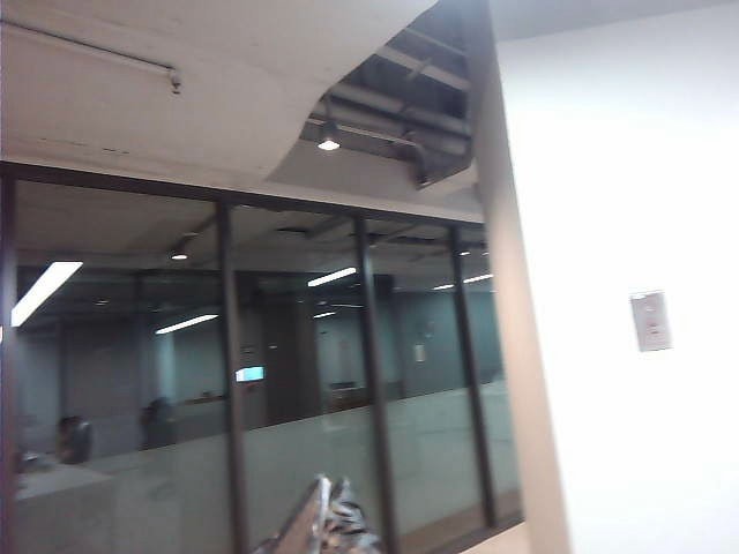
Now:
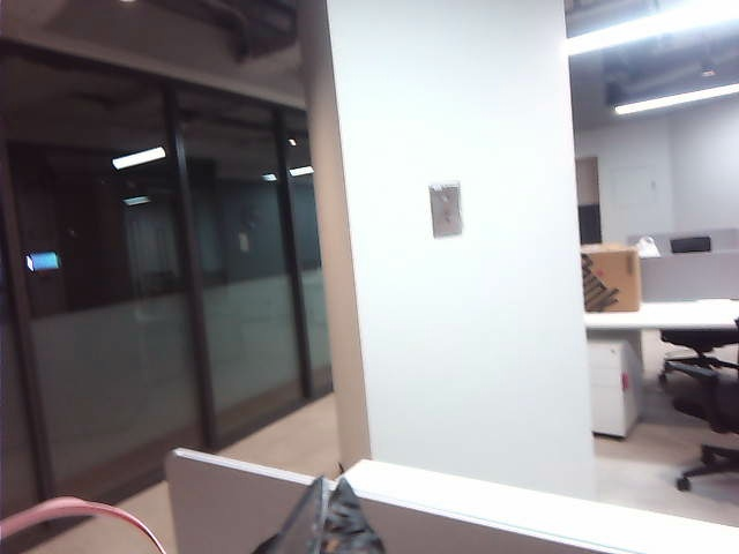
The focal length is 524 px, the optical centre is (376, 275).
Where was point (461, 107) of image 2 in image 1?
[657, 212]
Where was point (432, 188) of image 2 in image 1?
[633, 297]
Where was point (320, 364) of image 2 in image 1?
[505, 487]
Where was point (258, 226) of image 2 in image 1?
[435, 337]
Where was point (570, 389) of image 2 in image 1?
out of view
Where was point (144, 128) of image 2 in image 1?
[336, 252]
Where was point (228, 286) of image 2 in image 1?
[407, 397]
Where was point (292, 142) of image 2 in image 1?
[467, 253]
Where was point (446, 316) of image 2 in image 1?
[660, 444]
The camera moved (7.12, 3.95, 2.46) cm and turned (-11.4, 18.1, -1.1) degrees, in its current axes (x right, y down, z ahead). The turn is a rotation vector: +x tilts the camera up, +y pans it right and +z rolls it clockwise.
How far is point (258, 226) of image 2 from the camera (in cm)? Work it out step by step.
In image 1: (435, 337)
Lens distortion: small
Corrected for the turn = (435, 337) rotated by (11.4, -18.1, 1.1) degrees = (267, 231)
Parallax in x = 267 - 258 = 9 px, too small to triangulate
Depth by eye ≈ 424.8 cm
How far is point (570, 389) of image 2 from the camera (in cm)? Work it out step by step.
In image 1: out of view, so can't triangulate
Depth by eye ≈ 247.6 cm
